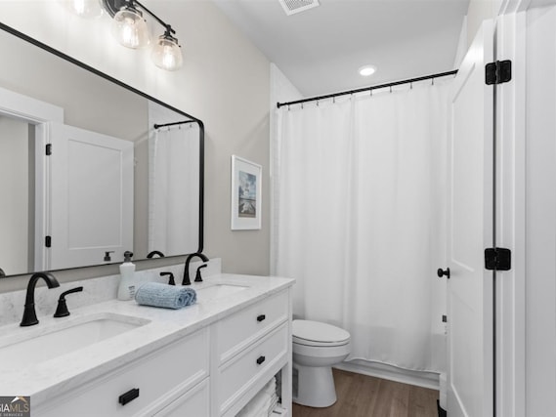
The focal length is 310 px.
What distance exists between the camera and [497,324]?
45.3 inches

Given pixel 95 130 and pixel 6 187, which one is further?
pixel 95 130

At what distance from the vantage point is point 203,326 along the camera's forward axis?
3.43 ft

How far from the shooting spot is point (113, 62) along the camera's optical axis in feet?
4.51

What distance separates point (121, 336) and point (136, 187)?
0.79m

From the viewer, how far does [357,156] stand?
2444mm

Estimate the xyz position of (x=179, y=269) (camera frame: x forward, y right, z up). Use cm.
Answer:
(173, -54, -33)

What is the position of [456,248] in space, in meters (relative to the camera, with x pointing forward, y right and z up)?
(1.61, 0.92, -0.21)

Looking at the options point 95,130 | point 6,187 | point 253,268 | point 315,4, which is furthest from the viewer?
point 253,268

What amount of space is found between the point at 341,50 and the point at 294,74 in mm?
571

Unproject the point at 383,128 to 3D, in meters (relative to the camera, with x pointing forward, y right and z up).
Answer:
(2.35, 0.79, 0.60)

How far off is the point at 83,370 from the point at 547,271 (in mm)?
1439

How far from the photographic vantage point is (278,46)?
252cm

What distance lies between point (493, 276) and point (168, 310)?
120 cm

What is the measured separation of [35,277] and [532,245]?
166 centimetres

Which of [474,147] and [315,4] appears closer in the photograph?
[474,147]

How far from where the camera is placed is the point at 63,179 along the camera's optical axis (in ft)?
3.81

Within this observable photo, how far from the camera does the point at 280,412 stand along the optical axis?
1.66 m

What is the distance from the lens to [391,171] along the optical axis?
232cm

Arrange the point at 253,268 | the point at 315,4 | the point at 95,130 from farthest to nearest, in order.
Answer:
the point at 253,268 > the point at 315,4 > the point at 95,130

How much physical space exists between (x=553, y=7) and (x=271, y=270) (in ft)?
7.44

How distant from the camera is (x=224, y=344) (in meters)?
1.17

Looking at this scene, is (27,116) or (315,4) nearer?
(27,116)
